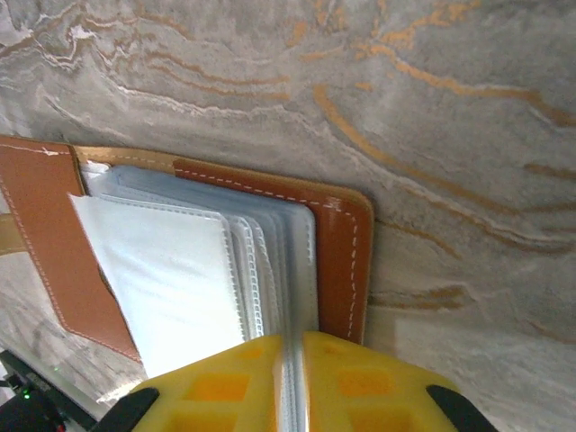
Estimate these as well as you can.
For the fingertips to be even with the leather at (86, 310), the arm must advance 6.4 cm.
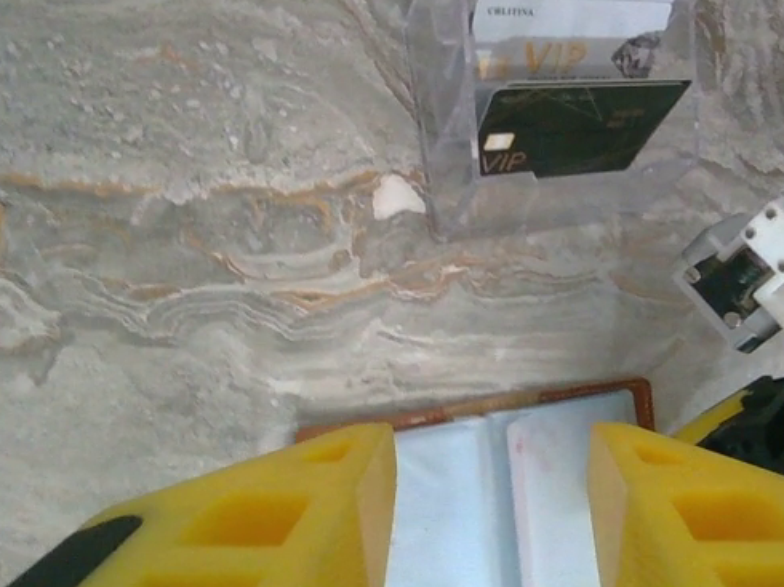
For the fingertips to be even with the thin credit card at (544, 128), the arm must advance 16.8 cm.
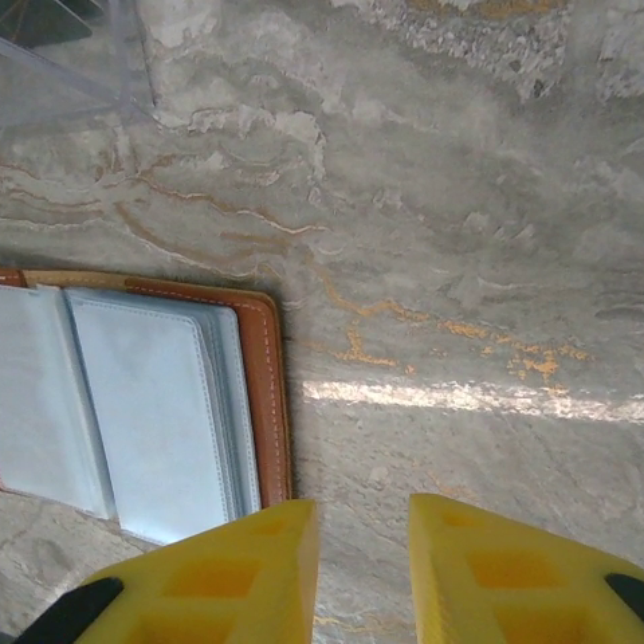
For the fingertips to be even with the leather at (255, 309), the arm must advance 6.8 cm.
